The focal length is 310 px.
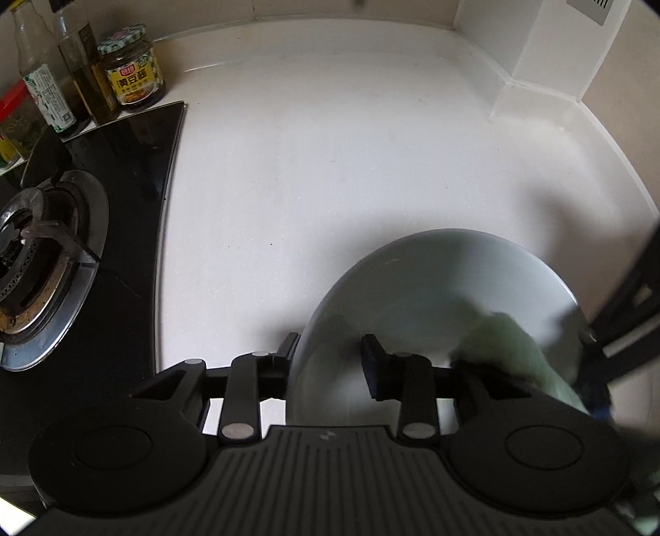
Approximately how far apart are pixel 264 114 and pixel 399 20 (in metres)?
0.243

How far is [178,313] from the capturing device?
18.5 cm

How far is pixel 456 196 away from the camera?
24.2cm

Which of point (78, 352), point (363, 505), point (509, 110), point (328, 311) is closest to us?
point (363, 505)

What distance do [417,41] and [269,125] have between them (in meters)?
0.263

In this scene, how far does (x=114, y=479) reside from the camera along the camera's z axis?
0.038 metres

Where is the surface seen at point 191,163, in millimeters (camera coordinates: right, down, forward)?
(-123, -93, 241)

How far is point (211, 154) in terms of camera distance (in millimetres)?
245

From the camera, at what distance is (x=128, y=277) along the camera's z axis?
18.8cm

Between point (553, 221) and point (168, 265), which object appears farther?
point (553, 221)

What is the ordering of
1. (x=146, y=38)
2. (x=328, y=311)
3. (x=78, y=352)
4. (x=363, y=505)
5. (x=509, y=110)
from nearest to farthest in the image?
1. (x=363, y=505)
2. (x=328, y=311)
3. (x=78, y=352)
4. (x=146, y=38)
5. (x=509, y=110)

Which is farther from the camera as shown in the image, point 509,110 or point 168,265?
point 509,110

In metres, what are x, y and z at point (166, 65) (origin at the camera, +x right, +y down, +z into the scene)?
(-0.214, -0.265, 0.293)

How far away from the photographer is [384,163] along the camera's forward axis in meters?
0.251

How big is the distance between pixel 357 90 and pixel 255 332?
27.1 centimetres

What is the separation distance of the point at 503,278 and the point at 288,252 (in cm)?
13.8

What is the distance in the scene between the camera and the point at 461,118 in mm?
294

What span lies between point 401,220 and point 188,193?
17.1cm

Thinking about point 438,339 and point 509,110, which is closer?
point 438,339

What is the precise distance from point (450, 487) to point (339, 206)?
205 mm

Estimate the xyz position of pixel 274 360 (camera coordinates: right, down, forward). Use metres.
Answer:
(-0.020, 0.032, 0.103)

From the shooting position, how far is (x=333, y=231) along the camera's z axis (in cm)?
21.8

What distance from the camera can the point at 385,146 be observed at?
0.853 feet
